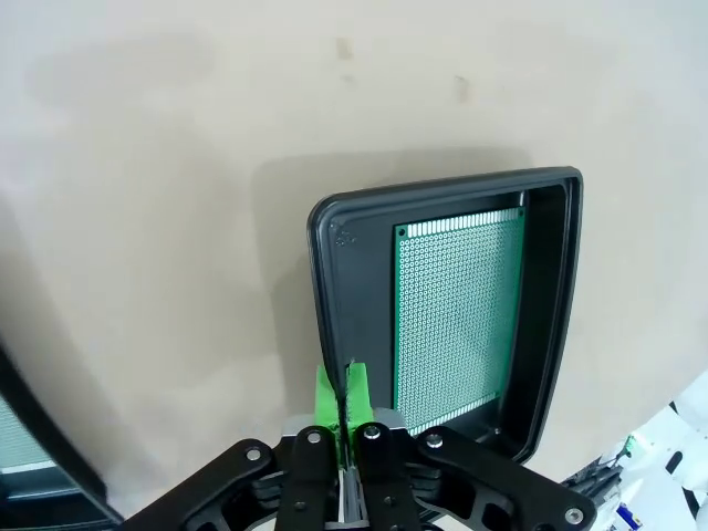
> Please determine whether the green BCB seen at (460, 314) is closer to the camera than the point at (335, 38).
no
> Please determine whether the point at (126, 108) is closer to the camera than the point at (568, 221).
yes
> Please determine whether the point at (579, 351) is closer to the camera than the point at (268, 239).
no
